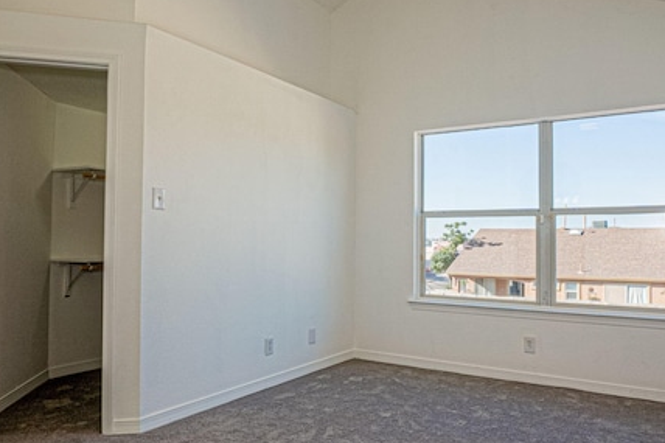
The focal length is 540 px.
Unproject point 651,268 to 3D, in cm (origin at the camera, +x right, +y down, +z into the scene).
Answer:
(225, 33, 365)

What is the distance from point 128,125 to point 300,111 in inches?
60.9

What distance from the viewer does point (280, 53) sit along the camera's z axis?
4.58 meters

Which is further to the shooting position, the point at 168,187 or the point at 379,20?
the point at 379,20

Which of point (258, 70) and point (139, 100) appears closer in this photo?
point (139, 100)

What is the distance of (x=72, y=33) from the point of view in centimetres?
314

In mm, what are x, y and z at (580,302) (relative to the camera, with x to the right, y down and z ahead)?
(1861, 607, 3935)

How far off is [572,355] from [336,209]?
2.25m

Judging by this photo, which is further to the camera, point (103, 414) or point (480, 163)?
point (480, 163)

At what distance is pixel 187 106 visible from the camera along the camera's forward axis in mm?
3443

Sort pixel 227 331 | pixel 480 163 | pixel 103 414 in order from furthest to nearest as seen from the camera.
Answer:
pixel 480 163 → pixel 227 331 → pixel 103 414

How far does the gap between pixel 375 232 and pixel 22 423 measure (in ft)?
9.49

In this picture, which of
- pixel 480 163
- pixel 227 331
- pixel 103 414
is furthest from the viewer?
pixel 480 163

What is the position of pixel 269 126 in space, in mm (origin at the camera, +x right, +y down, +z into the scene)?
(-456, -700, 4089)

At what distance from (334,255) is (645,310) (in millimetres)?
2463

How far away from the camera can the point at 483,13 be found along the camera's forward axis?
4.35 metres

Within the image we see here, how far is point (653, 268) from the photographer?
3648mm

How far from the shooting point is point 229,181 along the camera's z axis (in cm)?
374

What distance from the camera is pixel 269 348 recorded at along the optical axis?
405cm

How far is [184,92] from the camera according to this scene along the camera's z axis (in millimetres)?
3421

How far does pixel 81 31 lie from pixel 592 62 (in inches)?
132

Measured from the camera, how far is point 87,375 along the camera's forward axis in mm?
4635

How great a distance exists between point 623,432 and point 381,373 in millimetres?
1888
